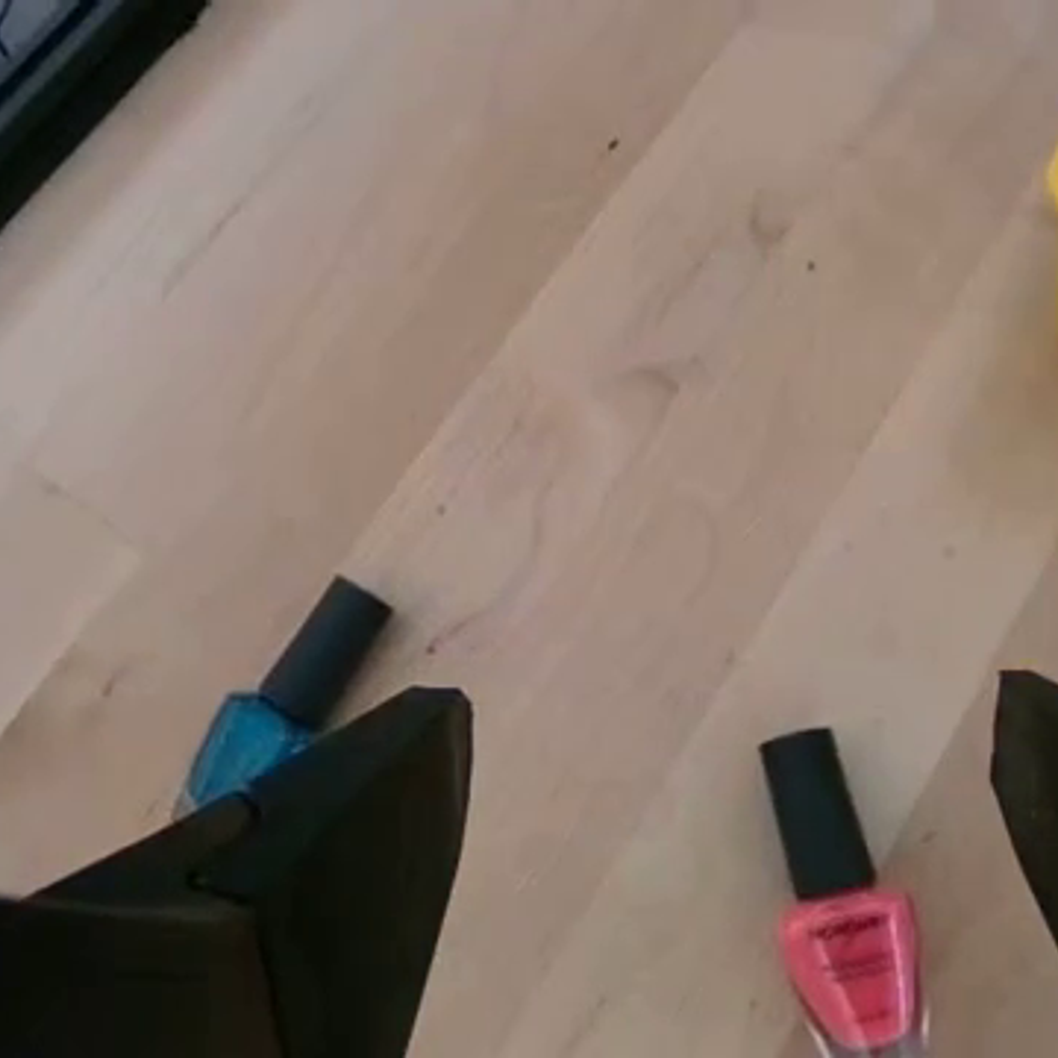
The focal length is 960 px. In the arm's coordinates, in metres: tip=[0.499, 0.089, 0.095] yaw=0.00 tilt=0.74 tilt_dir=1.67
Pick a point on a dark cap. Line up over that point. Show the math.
Dark cap: pixel (824, 841)
Spot straight below the gripper: (734, 805)
Offset right in the picture ≈ 0.016 m
Offset up in the picture ≈ -0.008 m
Picture right, in the arm's axes = (cos(yaw), sin(yaw)) = (cos(0.00), sin(0.00)) = (1.000, 0.000)
Picture up, in the arm's axes = (-sin(yaw), cos(yaw)) = (0.000, 1.000)
Move = offset right * picture right + offset up * picture up = 0.016 * (1.000, 0.000) + (-0.008) * (0.000, 1.000) = (0.016, -0.008) m
New position = tip + move = (0.499, 0.089) + (0.016, -0.008) = (0.515, 0.081) m
Length of the move = sqrt(0.016^2 + (-0.008)^2) = 0.018 m
Already lined up (within 0.02 m)? 0.018 < 0.02, so yes
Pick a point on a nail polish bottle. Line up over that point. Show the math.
Nail polish bottle: pixel (850, 927)
Spot straight below the gripper: (734, 805)
Offset right in the picture ≈ 0.020 m
Offset up in the picture ≈ -0.024 m
Picture right, in the arm's axes = (cos(yaw), sin(yaw)) = (cos(0.00), sin(0.00)) = (1.000, 0.000)
Picture up, in the arm's axes = (-sin(yaw), cos(yaw)) = (0.000, 1.000)
Move = offset right * picture right + offset up * picture up = 0.020 * (1.000, 0.000) + (-0.024) * (0.000, 1.000) = (0.020, -0.024) m
New position = tip + move = (0.499, 0.089) + (0.020, -0.024) = (0.519, 0.065) m
Length of the move = sqrt(0.020^2 + (-0.024)^2) = 0.031 m
Already lined up (within 0.02 m)? 0.031 >= 0.02, so no
